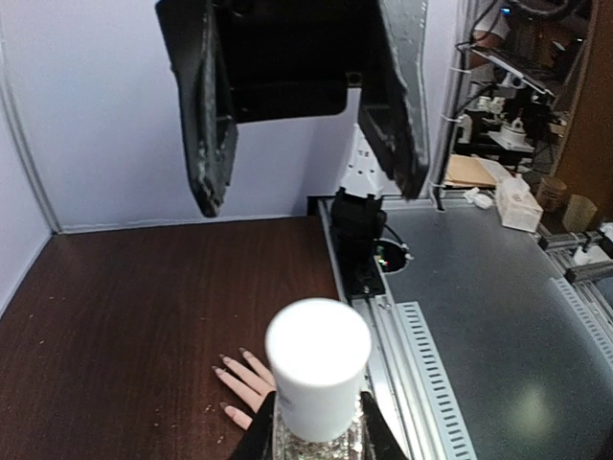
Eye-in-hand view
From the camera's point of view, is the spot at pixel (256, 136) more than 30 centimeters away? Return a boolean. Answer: True
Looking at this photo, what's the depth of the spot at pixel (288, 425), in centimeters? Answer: 6.2 centimeters.
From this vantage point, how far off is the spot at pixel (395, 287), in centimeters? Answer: 54.7 centimeters.
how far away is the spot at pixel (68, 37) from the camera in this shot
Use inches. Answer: 17.3 inches.
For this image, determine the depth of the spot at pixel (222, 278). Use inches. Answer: 22.1 inches.
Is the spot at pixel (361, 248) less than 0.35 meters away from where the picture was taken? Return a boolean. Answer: False
